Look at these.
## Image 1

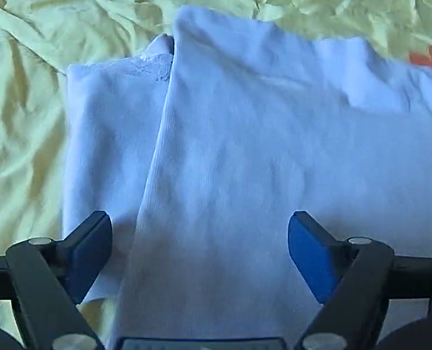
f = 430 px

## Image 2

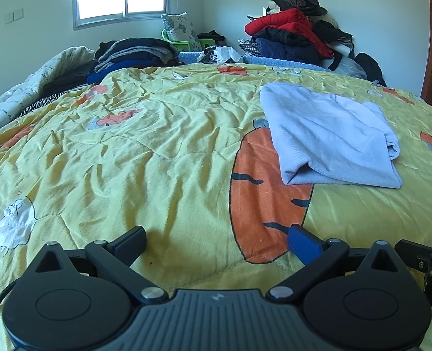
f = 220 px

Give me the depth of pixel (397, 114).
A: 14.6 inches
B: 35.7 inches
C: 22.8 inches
A

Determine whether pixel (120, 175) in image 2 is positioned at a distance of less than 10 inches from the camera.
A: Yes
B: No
A

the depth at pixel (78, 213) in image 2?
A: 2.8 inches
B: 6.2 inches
B

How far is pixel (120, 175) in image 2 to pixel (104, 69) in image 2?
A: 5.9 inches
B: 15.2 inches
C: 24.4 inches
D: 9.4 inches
C

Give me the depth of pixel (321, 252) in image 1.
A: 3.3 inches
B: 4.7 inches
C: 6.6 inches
B

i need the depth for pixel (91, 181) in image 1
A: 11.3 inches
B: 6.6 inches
B

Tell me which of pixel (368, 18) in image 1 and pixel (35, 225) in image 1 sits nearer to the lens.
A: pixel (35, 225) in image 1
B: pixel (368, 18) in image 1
A

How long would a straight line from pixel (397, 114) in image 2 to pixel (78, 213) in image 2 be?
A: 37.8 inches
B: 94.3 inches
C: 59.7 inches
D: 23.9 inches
D

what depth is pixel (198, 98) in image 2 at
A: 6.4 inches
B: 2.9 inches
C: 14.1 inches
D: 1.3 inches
C

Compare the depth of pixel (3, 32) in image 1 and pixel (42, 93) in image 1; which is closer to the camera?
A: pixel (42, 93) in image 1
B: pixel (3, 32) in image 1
A

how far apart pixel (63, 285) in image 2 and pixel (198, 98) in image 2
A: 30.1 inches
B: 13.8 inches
B

